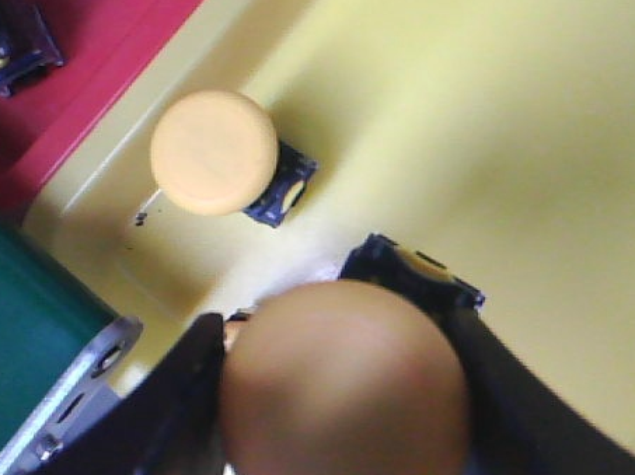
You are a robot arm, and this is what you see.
Q1. Camera-to-yellow button @ [215, 143] range in cm? Roughly is fine.
A1. Close to 20 centimetres.

Q2. Would you mind estimating how wide the yellow button @ [215, 143] is in cm? Roughly is fine.
A2. Around 4 centimetres, I'd say.

